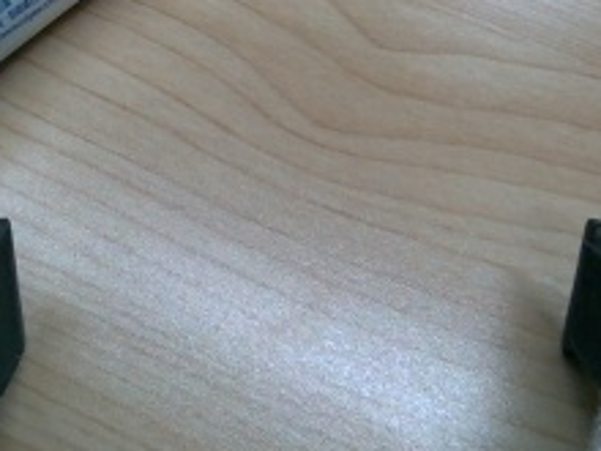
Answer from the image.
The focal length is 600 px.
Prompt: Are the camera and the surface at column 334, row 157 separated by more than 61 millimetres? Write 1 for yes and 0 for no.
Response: 1

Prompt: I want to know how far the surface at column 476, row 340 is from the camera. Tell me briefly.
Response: I'd estimate 104 millimetres.

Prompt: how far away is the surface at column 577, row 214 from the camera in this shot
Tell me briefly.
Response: About 117 millimetres from the camera.

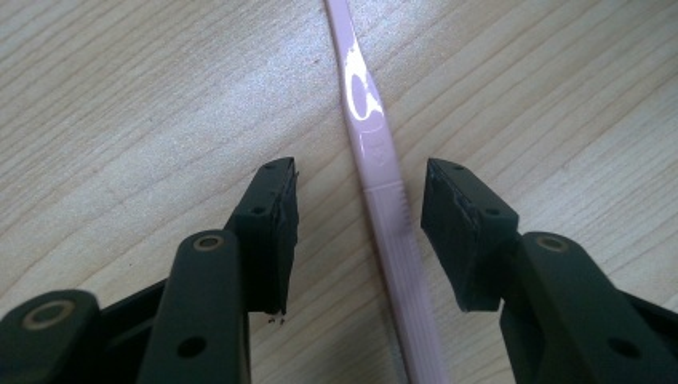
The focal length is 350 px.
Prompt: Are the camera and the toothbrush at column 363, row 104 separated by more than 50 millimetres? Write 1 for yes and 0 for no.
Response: 1

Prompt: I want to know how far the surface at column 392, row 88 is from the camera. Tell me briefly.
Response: I'd estimate 113 millimetres.

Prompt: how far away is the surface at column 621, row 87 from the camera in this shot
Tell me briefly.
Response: About 120 millimetres from the camera.

